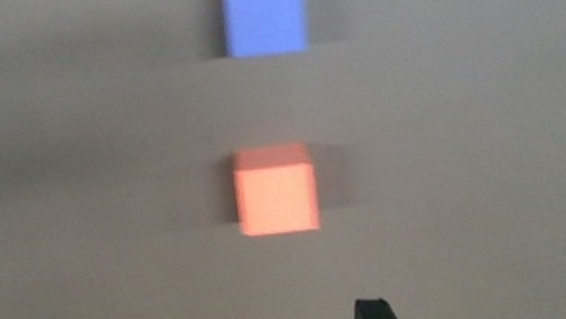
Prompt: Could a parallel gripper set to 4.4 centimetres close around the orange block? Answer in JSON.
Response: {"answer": false}

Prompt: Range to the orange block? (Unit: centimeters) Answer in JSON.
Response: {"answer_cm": 54.1}

